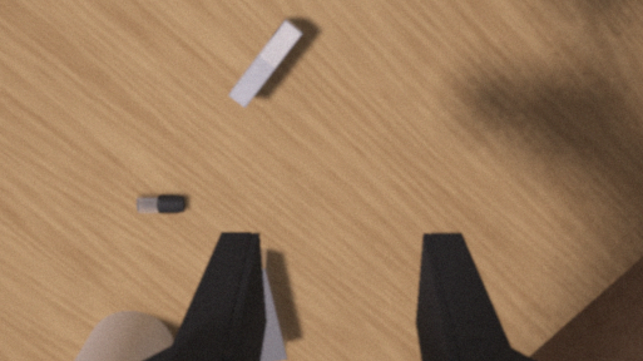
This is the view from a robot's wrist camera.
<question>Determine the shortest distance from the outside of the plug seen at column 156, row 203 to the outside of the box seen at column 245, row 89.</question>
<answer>8.8cm.</answer>
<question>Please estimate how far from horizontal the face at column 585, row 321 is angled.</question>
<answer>90°.</answer>
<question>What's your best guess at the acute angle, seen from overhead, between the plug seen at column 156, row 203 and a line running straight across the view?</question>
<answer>1°.</answer>
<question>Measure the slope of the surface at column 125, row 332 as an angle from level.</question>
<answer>89°.</answer>
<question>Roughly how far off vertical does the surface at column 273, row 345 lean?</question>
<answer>90°.</answer>
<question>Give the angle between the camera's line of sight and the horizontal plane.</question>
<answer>72°.</answer>
